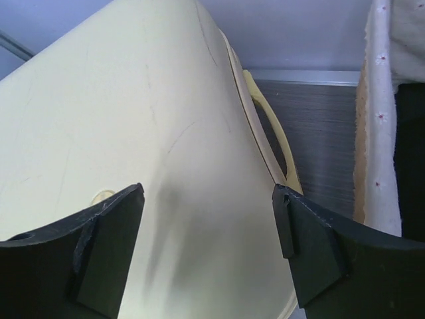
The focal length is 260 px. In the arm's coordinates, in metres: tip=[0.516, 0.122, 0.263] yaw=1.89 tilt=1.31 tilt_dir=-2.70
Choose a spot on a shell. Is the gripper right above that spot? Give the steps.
Shell: pixel (133, 133)
Where the gripper would land: (220, 198)
Gap right in the image: about -0.065 m
Gap up in the image: about 0.054 m
Image right, in the arm's axes = (cos(yaw), sin(yaw)) = (cos(1.89), sin(1.89)) = (-0.314, 0.949)
Image up, in the arm's axes = (-sin(yaw), cos(yaw)) = (-0.949, -0.314)
Move = gap right * image right + gap up * image up = -0.065 * (-0.314, 0.949) + 0.054 * (-0.949, -0.314) = (-0.031, -0.079) m
Target = tip + move = (0.516, 0.122) + (-0.031, -0.079) = (0.485, 0.043) m
Distance to move = sqrt((-0.031)^2 + (-0.079)^2) = 0.085 m
Lined up (within 0.02 m)? 0.085 >= 0.02, so no
